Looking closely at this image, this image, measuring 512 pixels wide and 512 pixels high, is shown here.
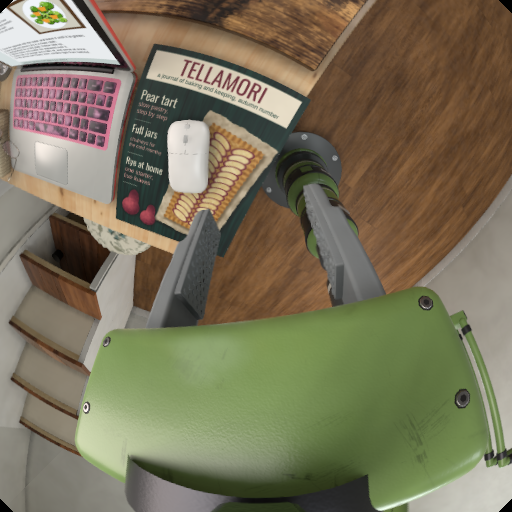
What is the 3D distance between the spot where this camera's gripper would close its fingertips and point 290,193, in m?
0.650

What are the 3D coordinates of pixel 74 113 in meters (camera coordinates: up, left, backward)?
(0.218, 0.278, -0.186)

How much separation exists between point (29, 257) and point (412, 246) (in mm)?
2455

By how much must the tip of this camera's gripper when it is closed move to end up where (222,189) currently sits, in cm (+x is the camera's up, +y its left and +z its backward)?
(6.4, 5.2, -16.1)

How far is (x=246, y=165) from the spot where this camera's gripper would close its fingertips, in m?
0.165

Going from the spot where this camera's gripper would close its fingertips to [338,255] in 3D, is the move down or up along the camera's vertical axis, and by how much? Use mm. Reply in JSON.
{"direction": "down", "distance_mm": 35}

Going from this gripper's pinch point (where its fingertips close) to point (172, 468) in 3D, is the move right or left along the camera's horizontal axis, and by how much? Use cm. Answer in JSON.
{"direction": "left", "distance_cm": 1.9}

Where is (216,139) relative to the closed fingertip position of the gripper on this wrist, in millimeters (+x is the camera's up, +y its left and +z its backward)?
(121, 55, -110)

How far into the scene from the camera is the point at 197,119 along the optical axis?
0.231 meters

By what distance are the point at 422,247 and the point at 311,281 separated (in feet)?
3.172

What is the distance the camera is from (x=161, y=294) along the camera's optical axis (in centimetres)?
8.4

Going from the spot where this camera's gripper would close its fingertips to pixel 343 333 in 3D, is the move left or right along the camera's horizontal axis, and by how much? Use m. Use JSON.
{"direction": "right", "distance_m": 0.017}

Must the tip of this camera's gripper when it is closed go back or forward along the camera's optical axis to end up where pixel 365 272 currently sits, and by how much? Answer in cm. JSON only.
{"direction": "back", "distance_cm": 7.7}

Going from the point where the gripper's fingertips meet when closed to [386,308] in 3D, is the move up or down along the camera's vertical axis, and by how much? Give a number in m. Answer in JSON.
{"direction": "down", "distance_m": 0.047}

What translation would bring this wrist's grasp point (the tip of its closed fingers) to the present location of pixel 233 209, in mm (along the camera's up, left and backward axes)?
(38, 37, -185)

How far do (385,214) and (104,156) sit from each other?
4.573 feet

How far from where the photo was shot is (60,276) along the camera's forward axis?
711 millimetres

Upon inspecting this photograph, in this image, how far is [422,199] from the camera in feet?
3.457

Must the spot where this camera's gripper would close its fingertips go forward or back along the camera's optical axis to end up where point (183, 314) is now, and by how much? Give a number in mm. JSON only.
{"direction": "back", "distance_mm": 55}

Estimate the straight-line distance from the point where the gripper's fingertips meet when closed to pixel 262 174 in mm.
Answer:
166
